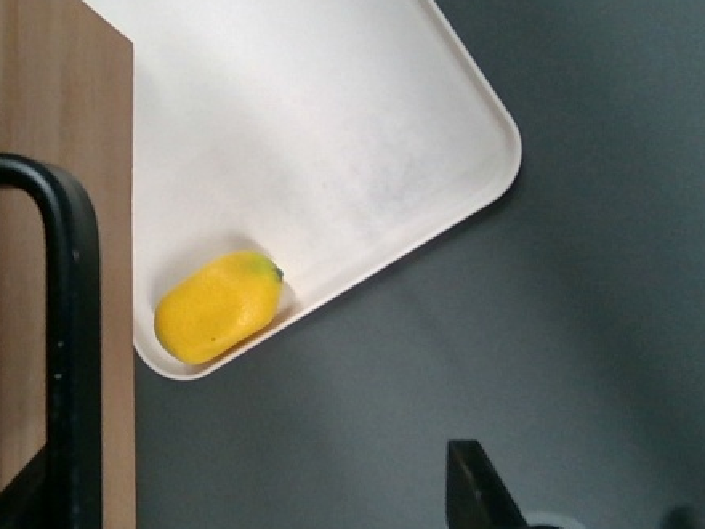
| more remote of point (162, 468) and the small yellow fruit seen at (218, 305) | Point (162, 468). |
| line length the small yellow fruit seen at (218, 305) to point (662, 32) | 29.4 centimetres. |
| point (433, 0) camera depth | 36.3 centimetres. |
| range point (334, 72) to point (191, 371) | 20.9 centimetres. |
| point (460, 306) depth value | 37.7 centimetres. |
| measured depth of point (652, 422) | 36.9 centimetres. |
